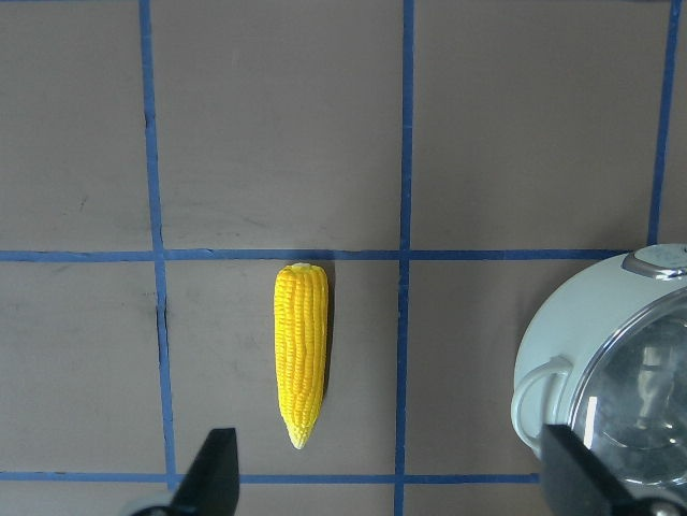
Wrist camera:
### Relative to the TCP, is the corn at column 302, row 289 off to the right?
no

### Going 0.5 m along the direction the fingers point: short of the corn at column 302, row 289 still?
no

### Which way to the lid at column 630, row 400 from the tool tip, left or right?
right

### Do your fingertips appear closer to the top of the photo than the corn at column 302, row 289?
no

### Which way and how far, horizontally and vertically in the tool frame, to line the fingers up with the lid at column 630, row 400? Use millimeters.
246 mm right, then 101 mm down

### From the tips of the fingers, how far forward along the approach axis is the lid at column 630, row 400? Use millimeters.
280 mm

